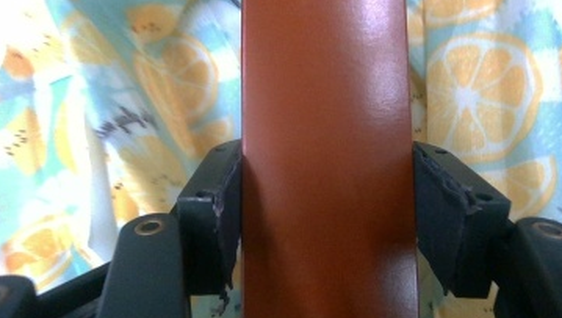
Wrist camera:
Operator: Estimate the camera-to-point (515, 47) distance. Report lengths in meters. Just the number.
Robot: 0.11
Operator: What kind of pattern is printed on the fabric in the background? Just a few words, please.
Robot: Citrus fruit slices on light blue
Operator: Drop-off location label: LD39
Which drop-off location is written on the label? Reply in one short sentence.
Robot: The drop-off location is LD39.
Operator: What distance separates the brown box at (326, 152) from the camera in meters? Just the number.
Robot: 0.09
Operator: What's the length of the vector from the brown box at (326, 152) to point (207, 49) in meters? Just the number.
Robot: 0.11
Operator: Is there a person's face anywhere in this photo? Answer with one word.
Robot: No
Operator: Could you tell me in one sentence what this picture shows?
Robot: A smooth reddish-brown rectangular object sits between two black gripper fingers, above a light blue fabric printed with orange and yellow citrus fruit.
